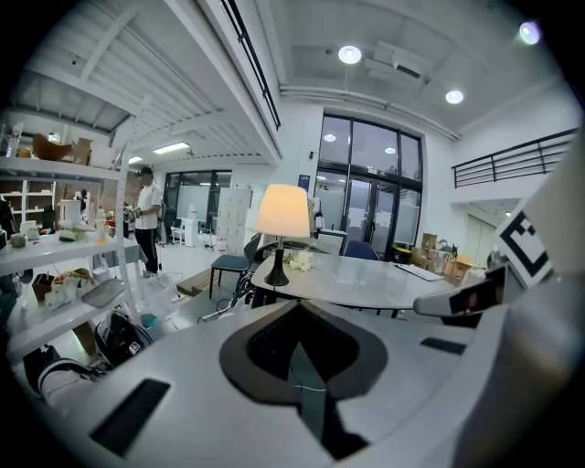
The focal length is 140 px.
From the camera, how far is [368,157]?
3.650 m

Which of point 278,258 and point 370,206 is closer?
point 278,258

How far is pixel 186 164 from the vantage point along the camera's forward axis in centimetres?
372.6

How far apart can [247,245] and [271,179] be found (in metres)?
2.847

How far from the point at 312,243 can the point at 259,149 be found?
2341 millimetres

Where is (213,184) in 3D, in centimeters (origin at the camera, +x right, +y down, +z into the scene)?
(-270.2, -164.7, 404.2)

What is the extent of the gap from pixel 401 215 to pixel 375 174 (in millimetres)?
1561

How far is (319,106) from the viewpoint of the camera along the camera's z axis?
3367 millimetres

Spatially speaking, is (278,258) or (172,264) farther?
(172,264)

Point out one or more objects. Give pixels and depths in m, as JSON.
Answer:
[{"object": "lamp", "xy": [283, 211], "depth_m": 0.434}]

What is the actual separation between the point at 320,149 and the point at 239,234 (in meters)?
3.349

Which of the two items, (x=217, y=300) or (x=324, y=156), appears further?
(x=324, y=156)

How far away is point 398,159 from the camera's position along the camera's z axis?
3579 millimetres

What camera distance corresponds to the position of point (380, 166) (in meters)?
3.639

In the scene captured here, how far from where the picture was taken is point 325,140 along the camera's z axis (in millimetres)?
3690

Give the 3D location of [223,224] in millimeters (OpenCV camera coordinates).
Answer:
(-1913, -255, 3443)

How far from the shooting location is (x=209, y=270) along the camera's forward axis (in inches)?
94.52

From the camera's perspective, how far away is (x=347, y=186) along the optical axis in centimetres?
376.4
